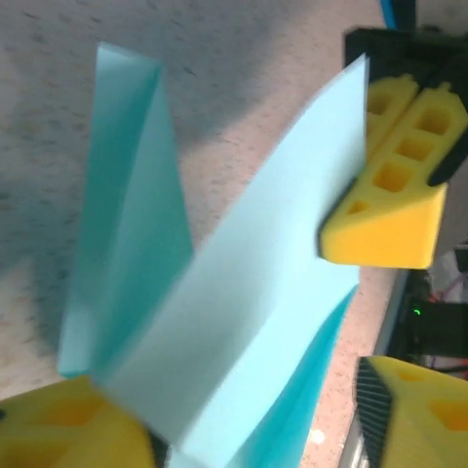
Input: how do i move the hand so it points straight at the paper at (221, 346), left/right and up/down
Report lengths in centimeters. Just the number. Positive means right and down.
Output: -1.1, -0.8
